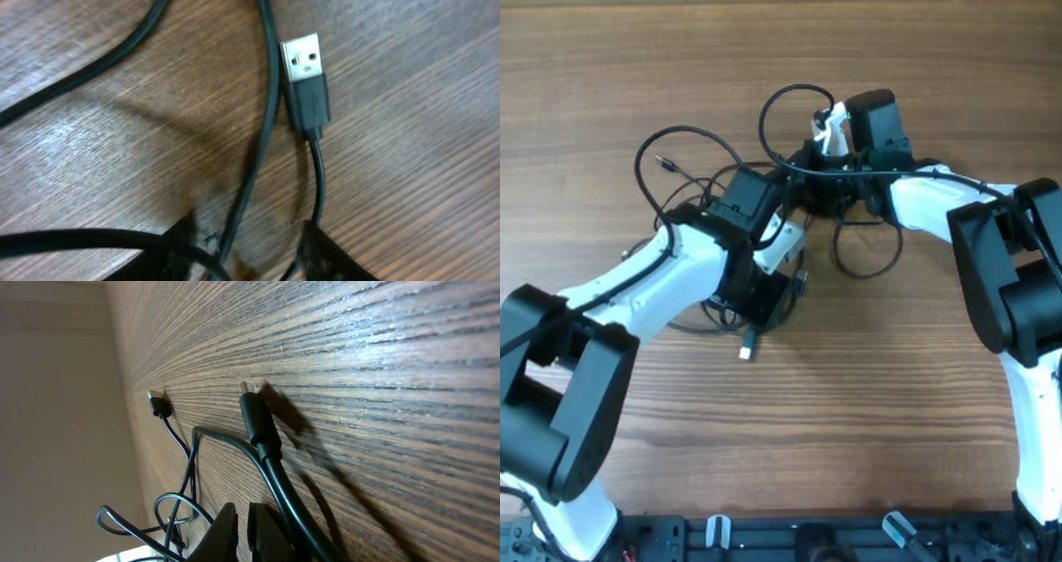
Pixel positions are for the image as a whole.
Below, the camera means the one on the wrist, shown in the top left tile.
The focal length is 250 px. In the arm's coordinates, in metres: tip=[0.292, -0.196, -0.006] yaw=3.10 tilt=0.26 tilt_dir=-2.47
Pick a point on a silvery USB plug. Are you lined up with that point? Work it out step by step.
Silvery USB plug: at (304, 71)
Going straight down, the gripper lands at: (245, 222)
Gap right in the image ≈ 0.019 m
Gap up in the image ≈ 0.058 m
Image right, in the arm's axes = (cos(yaw), sin(yaw)) = (cos(3.10), sin(3.10)) = (-0.999, 0.042)
Image up, in the arm's axes = (-sin(yaw), cos(yaw)) = (-0.042, -0.999)
Move = gap right × image right + gap up × image up = 0.019 × (-0.999, 0.042) + 0.058 × (-0.042, -0.999) = (-0.021, -0.057) m
New position = tip + move = (0.292, -0.196) + (-0.021, -0.057) = (0.271, -0.253) m
Length of the move = √((-0.021)² + (-0.057)²) = 0.061 m
Lined up (within 0.02 m)? 0.061 ≥ 0.02, so no
